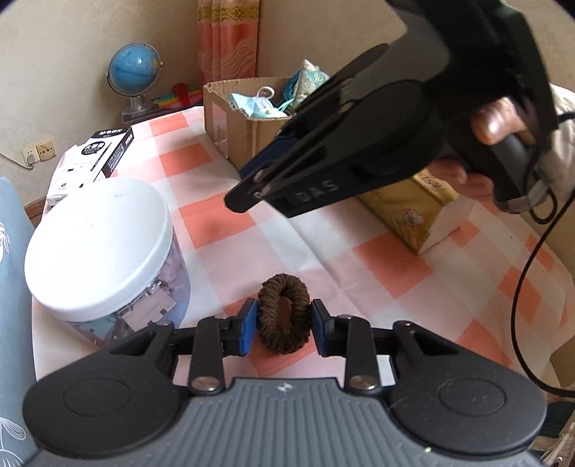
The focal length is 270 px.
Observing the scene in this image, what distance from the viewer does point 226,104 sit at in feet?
0.784

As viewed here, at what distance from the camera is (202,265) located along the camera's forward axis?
19.6 centimetres

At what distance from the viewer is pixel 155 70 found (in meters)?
0.753

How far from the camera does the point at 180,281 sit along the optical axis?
0.528 feet

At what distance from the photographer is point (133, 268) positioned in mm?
108

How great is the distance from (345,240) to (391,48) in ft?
0.505

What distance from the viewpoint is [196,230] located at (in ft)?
0.716

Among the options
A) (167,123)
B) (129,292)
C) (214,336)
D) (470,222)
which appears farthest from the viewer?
(167,123)

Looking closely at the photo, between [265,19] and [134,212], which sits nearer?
[134,212]

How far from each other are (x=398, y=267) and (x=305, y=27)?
648 millimetres

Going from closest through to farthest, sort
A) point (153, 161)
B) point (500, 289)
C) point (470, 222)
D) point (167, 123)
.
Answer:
point (500, 289) → point (470, 222) → point (153, 161) → point (167, 123)

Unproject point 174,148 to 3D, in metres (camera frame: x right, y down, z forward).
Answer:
(-0.138, -0.118, 0.306)

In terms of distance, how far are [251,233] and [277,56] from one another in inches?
27.54

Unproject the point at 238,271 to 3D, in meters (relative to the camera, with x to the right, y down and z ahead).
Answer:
(-0.034, 0.022, 0.194)

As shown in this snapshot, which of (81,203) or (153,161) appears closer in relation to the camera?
(81,203)

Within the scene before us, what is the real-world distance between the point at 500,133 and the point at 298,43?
0.686m

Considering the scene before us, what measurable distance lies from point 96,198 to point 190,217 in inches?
3.83

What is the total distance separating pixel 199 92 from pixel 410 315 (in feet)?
3.592

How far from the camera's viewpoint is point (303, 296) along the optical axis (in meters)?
0.152

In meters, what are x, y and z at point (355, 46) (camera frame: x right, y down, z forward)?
(0.150, -0.410, 0.438)

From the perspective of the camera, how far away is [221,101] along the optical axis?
9.78 inches

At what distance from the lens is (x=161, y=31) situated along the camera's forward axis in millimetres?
765

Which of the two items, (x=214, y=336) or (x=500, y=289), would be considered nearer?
(x=214, y=336)
